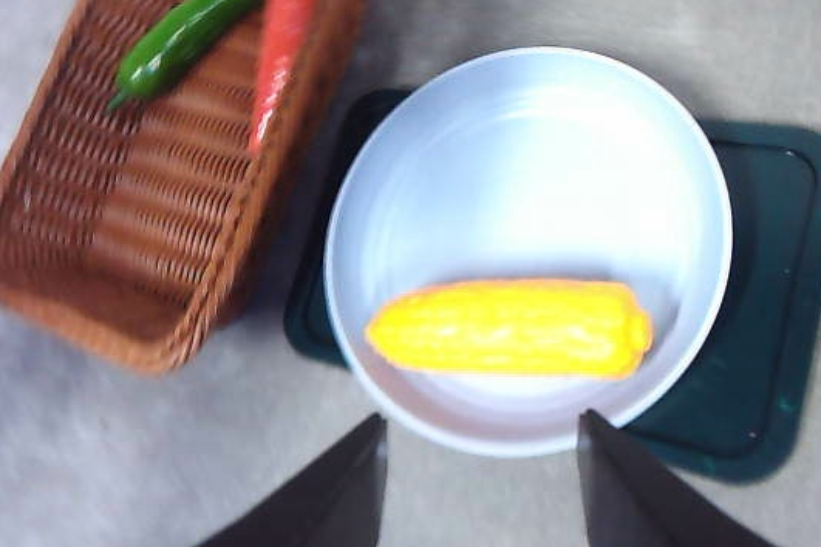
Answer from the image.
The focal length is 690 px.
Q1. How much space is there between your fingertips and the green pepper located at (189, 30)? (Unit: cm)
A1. The Euclidean distance from the gripper fingertips to the green pepper located at (189, 30) is 38.9 cm.

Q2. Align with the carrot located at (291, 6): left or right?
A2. Relative to my fingers, the carrot located at (291, 6) is on my left.

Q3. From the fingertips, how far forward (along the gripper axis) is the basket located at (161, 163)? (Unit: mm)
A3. The basket located at (161, 163) lies ahead of the gripper tips, along the gripper axis, by 337 mm.

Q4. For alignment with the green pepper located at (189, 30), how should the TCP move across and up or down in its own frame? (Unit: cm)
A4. The sideways and vertical offset from the gripper's axis to the green pepper located at (189, 30) is 17.6 cm to the left and 5.2 cm up.

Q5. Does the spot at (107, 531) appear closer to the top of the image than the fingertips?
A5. No.

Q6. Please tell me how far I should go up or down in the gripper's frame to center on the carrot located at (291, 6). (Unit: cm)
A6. The up/down move of the end effector in its own frame that lines it up with the carrot located at (291, 6) is 6.6 cm up.

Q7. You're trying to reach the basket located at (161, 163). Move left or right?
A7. The lateral correction needed for the basket located at (161, 163) is to the left.

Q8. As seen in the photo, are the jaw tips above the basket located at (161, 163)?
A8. No.

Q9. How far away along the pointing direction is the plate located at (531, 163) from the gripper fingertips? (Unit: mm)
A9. To be level with the plate located at (531, 163), the gripper must still advance 254 mm.

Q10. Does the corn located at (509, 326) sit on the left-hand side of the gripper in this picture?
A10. No.

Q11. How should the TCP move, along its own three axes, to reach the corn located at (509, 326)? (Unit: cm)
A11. The TCP reaches the corn located at (509, 326) after a tool-frame translation of 1.2 cm to the right, 6.0 cm down and 16.6 cm forward.

